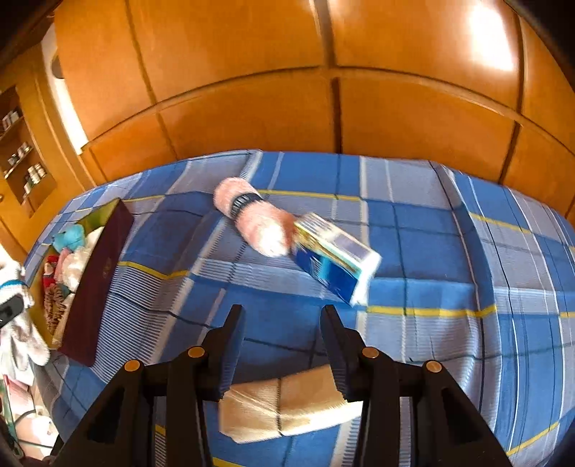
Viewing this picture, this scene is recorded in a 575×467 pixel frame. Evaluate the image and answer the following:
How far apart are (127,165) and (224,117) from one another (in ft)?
1.26

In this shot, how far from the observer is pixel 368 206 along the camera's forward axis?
0.874 feet

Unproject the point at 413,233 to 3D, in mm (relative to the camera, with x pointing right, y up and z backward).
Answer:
(154, 21, -229)

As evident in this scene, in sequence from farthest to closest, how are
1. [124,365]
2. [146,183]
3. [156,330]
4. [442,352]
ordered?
1. [146,183]
2. [156,330]
3. [442,352]
4. [124,365]

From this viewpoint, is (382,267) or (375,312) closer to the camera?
(375,312)

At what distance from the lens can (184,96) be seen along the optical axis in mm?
342

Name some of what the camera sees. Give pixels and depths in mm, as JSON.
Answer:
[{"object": "pink roll", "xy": [251, 215], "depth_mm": 222}, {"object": "blue box", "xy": [334, 259], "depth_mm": 167}, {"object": "cream rolled cloth", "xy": [283, 406], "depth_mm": 119}]

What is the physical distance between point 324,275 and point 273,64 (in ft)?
1.14

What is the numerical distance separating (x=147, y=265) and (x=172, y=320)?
102mm

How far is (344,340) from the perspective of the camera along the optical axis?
0.08 m

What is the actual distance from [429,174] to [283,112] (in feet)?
0.91

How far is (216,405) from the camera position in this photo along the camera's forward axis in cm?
13.7

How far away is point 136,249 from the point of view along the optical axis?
27.0 cm

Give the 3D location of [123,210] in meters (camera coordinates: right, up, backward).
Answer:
(-0.269, 0.068, -0.298)

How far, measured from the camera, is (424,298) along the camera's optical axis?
175mm

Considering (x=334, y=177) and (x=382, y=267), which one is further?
(x=334, y=177)

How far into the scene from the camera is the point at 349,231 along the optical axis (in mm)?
244

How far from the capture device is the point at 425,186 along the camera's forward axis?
0.28 meters
